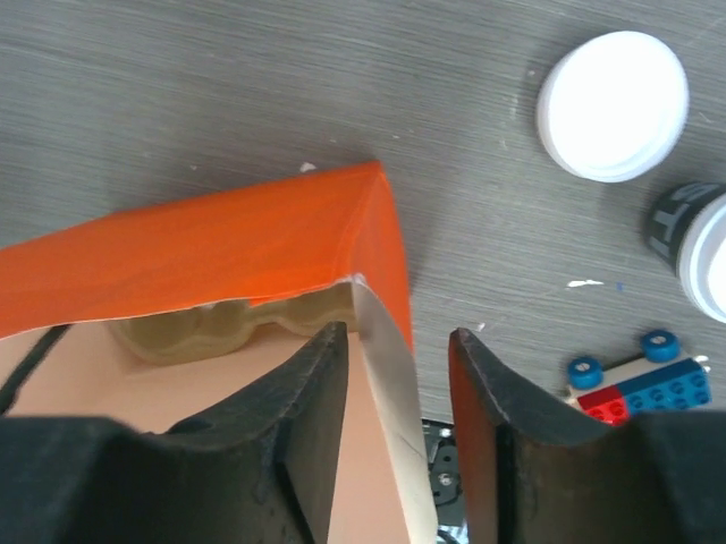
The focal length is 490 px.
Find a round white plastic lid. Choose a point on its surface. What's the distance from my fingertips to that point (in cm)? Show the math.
Where the fingertips would meet: at (396, 337), depth ≈ 14.9 cm
Round white plastic lid: at (611, 108), depth ≈ 32.2 cm
Forward = object depth − fingertip depth = 32.2 − 14.9 = 17.3 cm
Right of the fingertips ≈ 13.9 cm
Down from the fingertips ≈ -13.1 cm
Total distance = √(forward² + right² + down²) = √(17.3² + 13.9² + (-13.1)²) = 25.8 cm
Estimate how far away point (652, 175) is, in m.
0.37
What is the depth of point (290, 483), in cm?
7.4
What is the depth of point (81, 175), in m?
0.36
